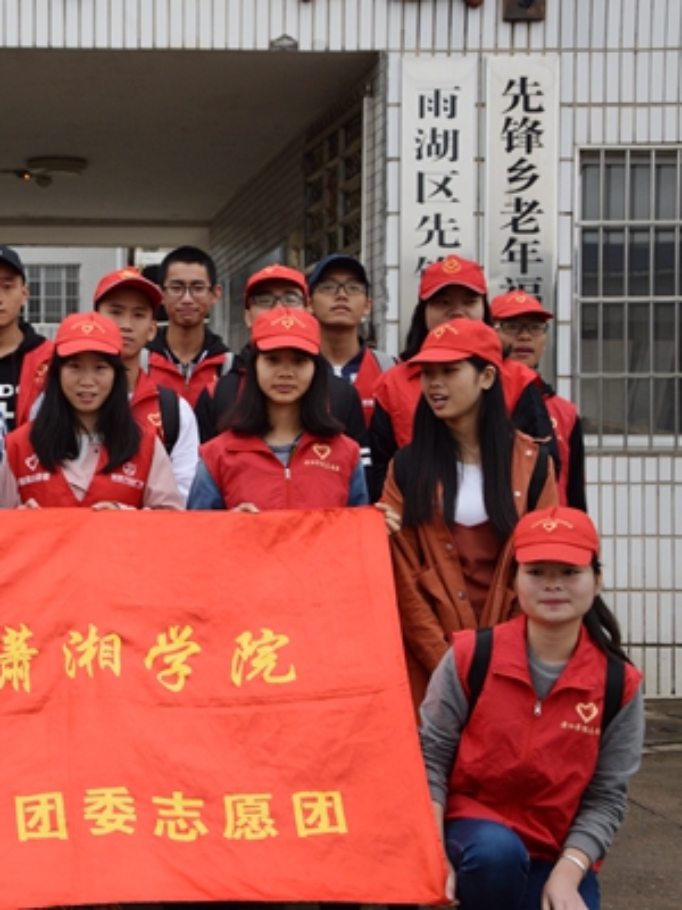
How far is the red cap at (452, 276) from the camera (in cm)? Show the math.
Opposite edges: (418, 286), (486, 280)
True span ~ 18.1 cm
Apparent span = sqrt((486 - 418)**2 + (286 - 280)**2) = 68 px
Focal length ~ 1820 px
Distance from the camera = focal length * true span / apparent span = 1820 * 18.1 / 68 = 484.4 cm
